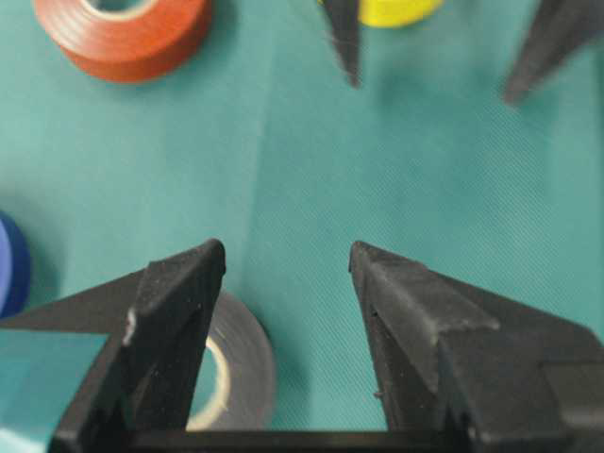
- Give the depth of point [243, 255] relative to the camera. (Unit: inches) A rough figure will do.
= 10
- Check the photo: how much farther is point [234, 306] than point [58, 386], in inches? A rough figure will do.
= 6
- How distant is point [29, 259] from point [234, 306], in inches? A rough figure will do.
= 4
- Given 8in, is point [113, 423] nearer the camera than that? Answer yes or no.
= Yes
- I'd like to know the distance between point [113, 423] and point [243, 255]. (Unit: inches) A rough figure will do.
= 7
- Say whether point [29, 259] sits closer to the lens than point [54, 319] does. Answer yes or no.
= No
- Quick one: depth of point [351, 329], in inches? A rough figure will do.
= 9
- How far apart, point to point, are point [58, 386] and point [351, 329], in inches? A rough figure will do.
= 7
